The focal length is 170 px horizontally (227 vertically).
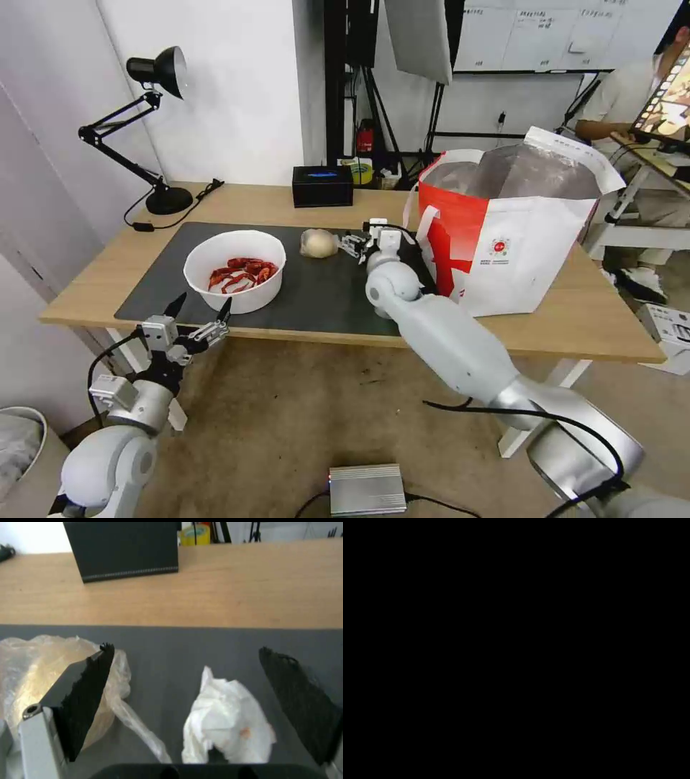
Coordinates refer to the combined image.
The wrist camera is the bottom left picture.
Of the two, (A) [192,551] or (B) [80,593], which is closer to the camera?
(B) [80,593]

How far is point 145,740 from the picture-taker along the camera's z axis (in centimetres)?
16.1

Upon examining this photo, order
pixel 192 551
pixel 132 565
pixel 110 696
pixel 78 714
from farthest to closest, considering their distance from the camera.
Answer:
1. pixel 192 551
2. pixel 132 565
3. pixel 110 696
4. pixel 78 714

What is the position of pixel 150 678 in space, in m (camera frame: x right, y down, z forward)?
(-0.026, 0.025, 0.211)

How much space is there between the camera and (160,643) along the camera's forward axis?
0.24 meters

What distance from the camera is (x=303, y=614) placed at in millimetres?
266

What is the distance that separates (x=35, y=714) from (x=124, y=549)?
0.30 m

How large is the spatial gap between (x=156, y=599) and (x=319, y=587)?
0.945ft

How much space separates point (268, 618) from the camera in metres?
0.26

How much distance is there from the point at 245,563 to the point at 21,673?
1.294 ft

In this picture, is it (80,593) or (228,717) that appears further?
(80,593)

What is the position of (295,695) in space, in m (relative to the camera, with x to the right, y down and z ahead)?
(0.066, 0.018, 0.093)

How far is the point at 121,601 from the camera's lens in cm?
31.3

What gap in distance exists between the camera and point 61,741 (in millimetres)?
74

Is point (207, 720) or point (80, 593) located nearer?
point (207, 720)

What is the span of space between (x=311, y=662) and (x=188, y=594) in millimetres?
194

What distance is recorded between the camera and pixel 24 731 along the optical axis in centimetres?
6.3

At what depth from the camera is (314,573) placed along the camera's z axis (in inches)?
13.09

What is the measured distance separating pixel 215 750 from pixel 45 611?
13.29 inches

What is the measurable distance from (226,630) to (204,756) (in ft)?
0.49

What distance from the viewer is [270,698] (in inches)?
7.06

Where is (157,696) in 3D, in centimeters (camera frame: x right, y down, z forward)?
(-1.7, 3.8, 19.6)

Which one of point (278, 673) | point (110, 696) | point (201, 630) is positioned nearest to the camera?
point (278, 673)
